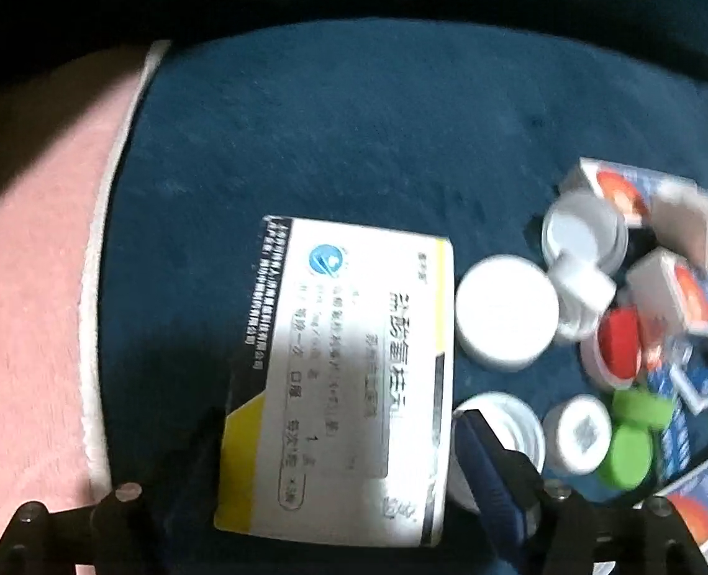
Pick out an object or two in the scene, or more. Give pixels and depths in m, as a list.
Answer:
- white medicine box (349, 350): 0.102 m
- blue cushion (349, 151): 0.166 m

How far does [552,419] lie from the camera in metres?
0.121

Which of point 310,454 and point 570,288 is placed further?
point 570,288

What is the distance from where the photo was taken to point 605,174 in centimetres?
15.4

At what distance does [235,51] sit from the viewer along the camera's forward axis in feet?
0.641

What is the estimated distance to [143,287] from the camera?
4.98 inches

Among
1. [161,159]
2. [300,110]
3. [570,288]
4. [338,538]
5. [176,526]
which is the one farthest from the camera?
[300,110]

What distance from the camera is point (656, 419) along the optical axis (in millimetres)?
111

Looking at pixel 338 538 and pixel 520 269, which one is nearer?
pixel 338 538

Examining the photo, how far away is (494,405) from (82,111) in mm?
244

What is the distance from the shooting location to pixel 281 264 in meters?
0.111

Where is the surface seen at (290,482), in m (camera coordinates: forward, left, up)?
(0.087, 0.016, -0.049)

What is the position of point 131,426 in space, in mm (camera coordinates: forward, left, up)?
(105, 74, -45)

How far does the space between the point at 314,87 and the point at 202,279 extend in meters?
0.123

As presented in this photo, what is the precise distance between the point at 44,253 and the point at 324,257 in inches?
4.77

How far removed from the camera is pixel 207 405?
0.113m

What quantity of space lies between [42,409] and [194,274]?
79 mm

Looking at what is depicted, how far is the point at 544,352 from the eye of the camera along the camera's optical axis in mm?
135
